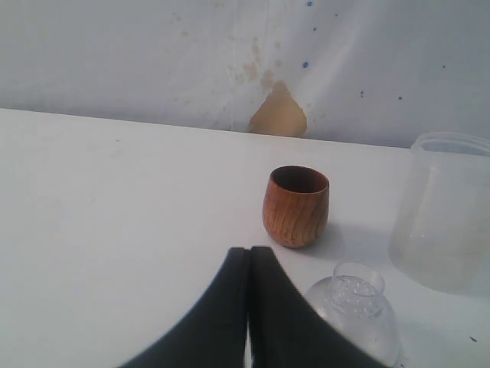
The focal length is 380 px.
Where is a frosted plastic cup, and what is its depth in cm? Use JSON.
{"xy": [445, 211], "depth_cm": 35.2}
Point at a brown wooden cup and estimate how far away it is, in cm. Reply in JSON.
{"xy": [296, 205], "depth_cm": 39.0}
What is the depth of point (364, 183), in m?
0.59
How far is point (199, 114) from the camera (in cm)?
77.2
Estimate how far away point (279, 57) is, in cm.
71.2
